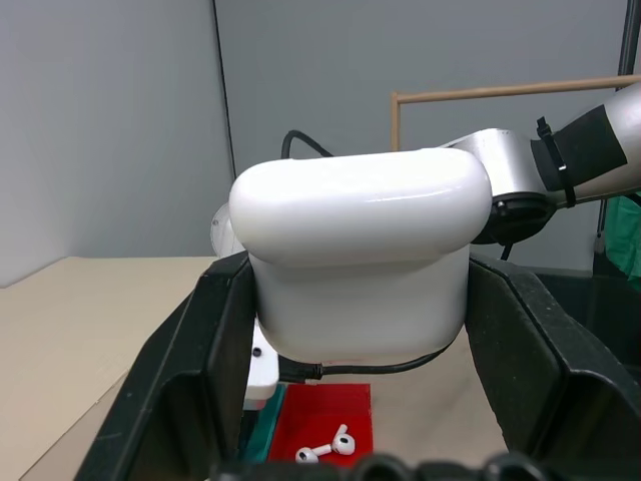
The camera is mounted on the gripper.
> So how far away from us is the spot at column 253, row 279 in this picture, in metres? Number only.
0.093
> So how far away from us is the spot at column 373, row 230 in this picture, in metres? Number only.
0.076
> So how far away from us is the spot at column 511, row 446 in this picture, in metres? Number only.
0.072
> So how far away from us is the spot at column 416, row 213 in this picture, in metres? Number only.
0.074
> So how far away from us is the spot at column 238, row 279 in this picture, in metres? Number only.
0.083
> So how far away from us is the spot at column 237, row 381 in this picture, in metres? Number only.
0.077
